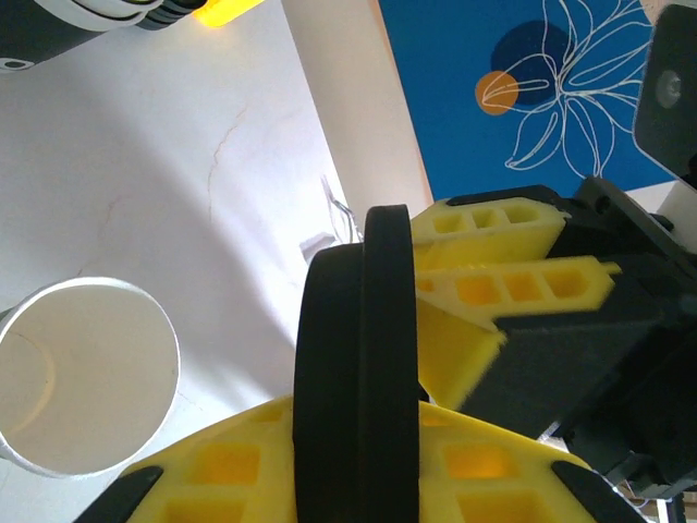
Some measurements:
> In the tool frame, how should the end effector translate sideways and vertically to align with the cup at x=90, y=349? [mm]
left: 143 and down: 72
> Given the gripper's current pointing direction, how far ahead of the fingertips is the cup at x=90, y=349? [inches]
4.6
